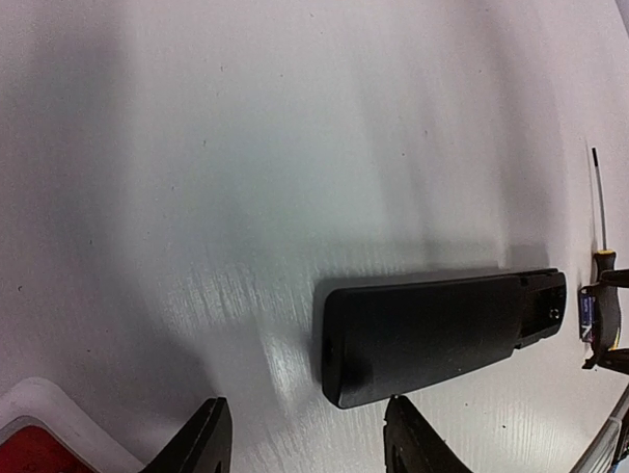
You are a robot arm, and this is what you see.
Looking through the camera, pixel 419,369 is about 11.5 cm away.
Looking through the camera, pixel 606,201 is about 22.2 cm away.
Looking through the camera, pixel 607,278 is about 12.7 cm away.
